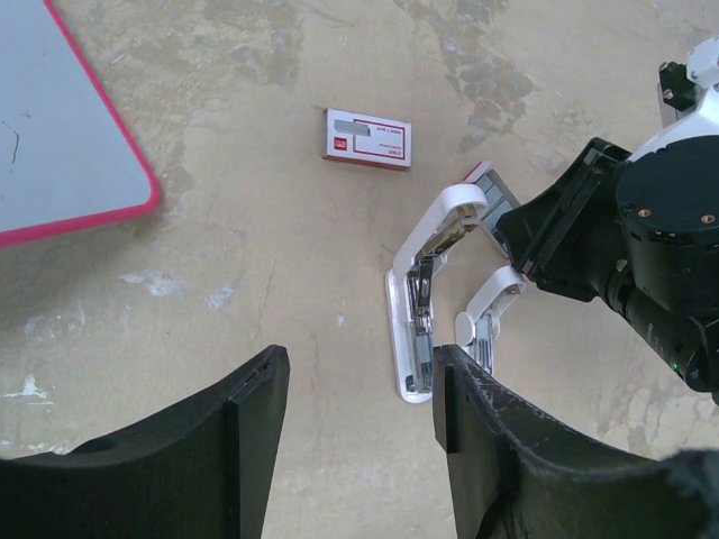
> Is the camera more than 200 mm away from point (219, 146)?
yes
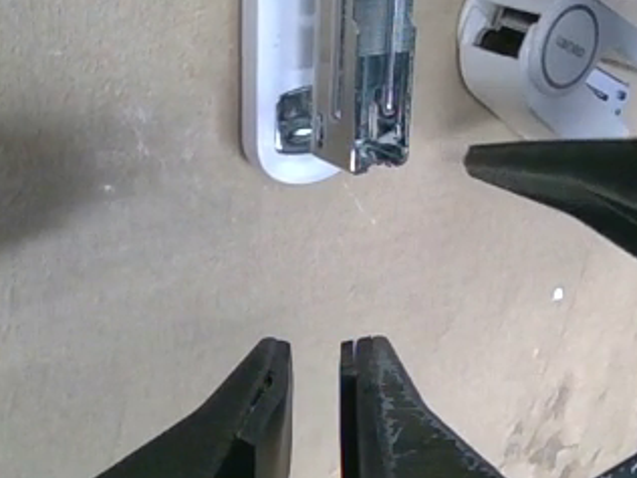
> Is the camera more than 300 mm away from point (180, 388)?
no
